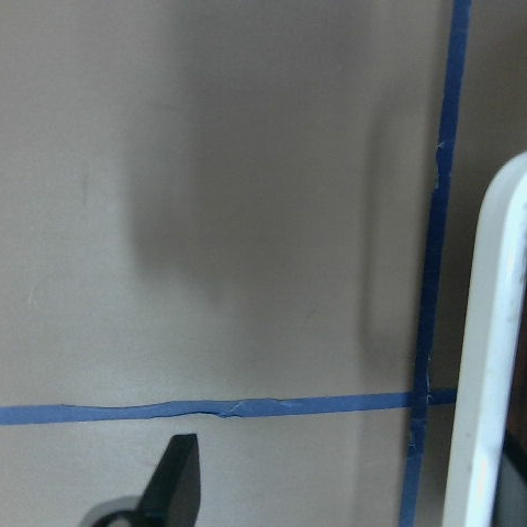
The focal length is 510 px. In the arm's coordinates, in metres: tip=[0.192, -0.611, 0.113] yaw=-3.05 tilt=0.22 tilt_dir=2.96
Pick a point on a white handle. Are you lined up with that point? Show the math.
White handle: at (518, 189)
Where the gripper would land: (272, 334)
Error right in the picture ≈ 0.061 m
Error up in the picture ≈ 0.079 m
Picture right, in the arm's axes = (cos(yaw), sin(yaw)) = (cos(-3.05), sin(-3.05)) = (-0.996, -0.091)
Picture up, in the arm's axes = (-sin(yaw), cos(yaw)) = (0.091, -0.996)
Move = error right × picture right + error up × picture up = 0.061 × (-0.996, -0.091) + 0.079 × (0.091, -0.996) = (-0.054, -0.084) m
Goal = tip + move = (0.192, -0.611) + (-0.054, -0.084) = (0.138, -0.695) m
Length of the move = √((-0.054)² + (-0.084)²) = 0.100 m
Lined up (within 0.02 m)? 0.100 ≥ 0.02, so no
